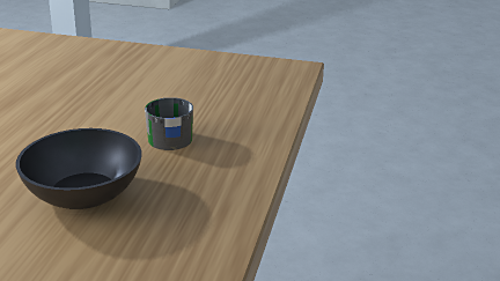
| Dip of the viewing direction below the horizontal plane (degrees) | 29 deg |
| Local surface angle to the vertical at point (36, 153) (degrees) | 19 deg |
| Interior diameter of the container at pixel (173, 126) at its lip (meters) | 0.046m |
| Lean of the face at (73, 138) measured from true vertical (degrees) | 17 deg |
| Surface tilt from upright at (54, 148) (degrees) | 23 deg |
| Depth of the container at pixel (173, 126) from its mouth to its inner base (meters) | 0.034m |
